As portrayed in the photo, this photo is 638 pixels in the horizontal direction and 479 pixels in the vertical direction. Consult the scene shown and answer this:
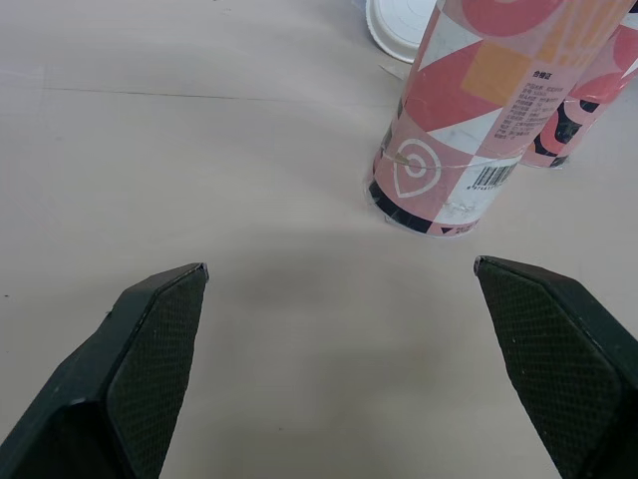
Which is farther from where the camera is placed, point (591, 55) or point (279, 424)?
point (591, 55)

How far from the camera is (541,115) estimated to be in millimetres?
152

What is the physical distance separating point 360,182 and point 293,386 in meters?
0.128

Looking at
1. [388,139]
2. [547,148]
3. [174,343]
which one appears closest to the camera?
[174,343]

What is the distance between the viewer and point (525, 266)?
0.089 meters

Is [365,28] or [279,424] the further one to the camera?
[365,28]

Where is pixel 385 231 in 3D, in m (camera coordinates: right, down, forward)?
(0.032, -0.004, 0.193)

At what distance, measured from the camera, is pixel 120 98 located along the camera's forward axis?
0.717 feet

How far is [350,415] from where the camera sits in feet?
0.373

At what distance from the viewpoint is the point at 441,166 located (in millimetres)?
172

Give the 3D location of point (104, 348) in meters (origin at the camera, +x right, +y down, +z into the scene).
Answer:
(-0.035, 0.018, 0.062)

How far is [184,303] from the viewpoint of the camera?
88mm

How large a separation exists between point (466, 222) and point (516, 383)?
122 millimetres

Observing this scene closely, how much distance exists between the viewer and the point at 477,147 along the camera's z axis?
0.526ft

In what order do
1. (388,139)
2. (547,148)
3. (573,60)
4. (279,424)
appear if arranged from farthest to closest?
(547,148) → (388,139) → (573,60) → (279,424)

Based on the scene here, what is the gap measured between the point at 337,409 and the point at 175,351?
5.6cm

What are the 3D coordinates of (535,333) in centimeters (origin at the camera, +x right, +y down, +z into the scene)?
(4.3, 1.9, 7.7)

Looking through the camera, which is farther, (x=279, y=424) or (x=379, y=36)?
(x=379, y=36)

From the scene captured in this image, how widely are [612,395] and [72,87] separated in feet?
0.868

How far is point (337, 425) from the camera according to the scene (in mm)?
111

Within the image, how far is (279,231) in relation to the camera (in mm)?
174

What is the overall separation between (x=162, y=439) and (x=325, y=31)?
1.213ft
